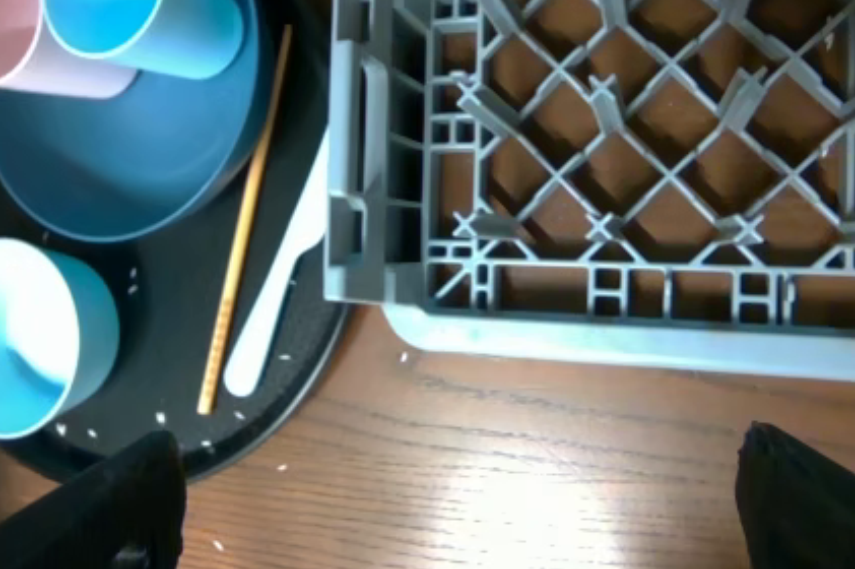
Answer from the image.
Input: On which side should I place a label so it sits over the pale pink cup, right or left?
[A] left
[B] right
Output: A
Input: Would swinging the camera left bring the pale pink cup closer to the middle of the image?
[A] yes
[B] no
Output: A
